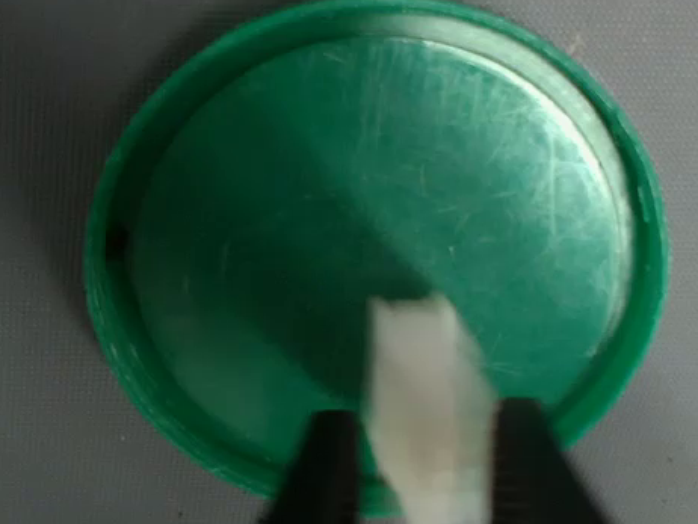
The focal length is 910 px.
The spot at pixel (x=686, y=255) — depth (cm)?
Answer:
It's roughly 14.6 cm from the lens.
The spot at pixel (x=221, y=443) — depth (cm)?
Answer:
It's roughly 15.2 cm from the lens.
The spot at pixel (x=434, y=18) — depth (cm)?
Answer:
It's roughly 12.4 cm from the lens.
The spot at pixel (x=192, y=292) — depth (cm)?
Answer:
It's roughly 14.1 cm from the lens.
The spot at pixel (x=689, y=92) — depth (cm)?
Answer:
It's roughly 13.4 cm from the lens.
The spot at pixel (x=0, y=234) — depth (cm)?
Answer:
It's roughly 14.2 cm from the lens.
